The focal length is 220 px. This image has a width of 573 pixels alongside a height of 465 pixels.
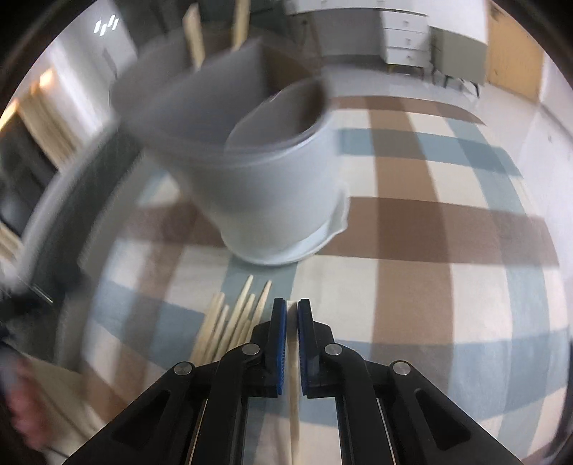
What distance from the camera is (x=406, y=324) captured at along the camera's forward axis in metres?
0.133

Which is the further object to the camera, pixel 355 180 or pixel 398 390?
pixel 355 180

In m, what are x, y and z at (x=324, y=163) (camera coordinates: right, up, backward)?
(0.018, 0.047, -0.115)

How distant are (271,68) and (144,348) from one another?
0.268 meters

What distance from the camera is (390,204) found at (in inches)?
7.23

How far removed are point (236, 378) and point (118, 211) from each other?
0.805m

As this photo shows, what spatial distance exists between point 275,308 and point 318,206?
2.62 inches

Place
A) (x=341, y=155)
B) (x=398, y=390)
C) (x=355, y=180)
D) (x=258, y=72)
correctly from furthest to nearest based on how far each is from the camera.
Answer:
(x=341, y=155) → (x=355, y=180) → (x=258, y=72) → (x=398, y=390)

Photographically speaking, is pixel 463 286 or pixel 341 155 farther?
pixel 341 155

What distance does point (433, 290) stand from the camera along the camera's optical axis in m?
0.138

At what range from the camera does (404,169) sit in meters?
0.201

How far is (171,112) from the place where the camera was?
0.288ft

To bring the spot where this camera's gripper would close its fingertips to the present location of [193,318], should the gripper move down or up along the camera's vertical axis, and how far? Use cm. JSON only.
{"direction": "down", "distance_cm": 2.4}

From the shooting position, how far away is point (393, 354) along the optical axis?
0.411 ft

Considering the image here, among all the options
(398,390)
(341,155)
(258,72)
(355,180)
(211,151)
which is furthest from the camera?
(341,155)

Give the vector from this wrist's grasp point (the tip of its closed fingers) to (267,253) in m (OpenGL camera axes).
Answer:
(-0.019, 0.033, -0.031)

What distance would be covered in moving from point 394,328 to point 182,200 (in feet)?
0.907

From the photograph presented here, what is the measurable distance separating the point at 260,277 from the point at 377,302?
93 millimetres

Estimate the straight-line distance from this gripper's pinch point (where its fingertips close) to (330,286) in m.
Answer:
0.043

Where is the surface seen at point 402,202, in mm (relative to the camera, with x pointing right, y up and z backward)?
(102, 43, -182)

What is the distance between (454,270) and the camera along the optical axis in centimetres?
14.0

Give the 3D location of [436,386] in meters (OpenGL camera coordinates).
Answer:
(0.098, -0.093, -0.104)

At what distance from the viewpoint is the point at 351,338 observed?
0.139 meters

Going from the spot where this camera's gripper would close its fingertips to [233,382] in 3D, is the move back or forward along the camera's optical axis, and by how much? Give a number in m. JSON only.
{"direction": "back", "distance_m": 0.066}

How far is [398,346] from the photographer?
0.127 metres

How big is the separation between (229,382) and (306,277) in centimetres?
11.4
